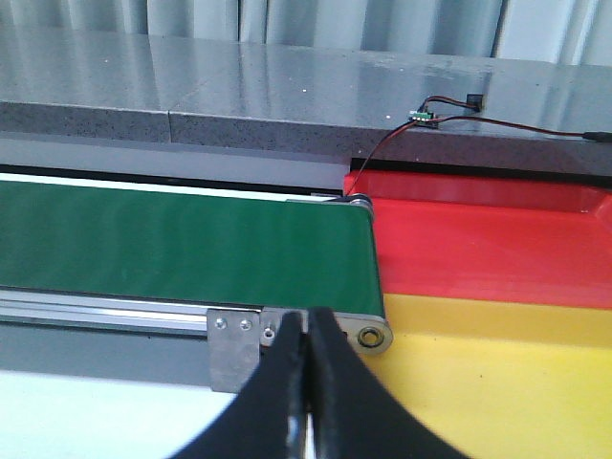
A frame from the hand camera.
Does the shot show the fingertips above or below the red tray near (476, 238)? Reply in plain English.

In the shot, the fingertips are below the red tray near (476, 238).

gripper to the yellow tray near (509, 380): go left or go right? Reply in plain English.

Relative to my fingers, the yellow tray near (509, 380) is on my right.

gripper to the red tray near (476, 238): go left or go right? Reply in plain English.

Relative to my fingers, the red tray near (476, 238) is on my right.

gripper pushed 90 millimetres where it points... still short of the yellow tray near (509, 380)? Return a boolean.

true

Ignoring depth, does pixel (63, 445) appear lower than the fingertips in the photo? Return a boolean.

True.

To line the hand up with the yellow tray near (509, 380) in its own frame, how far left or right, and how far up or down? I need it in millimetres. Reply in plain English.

Aligning the claw with the yellow tray near (509, 380) in the tool frame takes 141 millimetres right and 154 millimetres down.

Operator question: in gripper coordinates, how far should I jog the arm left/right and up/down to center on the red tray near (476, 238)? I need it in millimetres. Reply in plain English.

Aligning the claw with the red tray near (476, 238) in the tool frame takes 183 millimetres right and 129 millimetres down.

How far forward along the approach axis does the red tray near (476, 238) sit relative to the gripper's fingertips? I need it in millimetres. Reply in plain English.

Moving straight along its axis, the tool tip reaches the level of the red tray near (476, 238) after 376 millimetres.

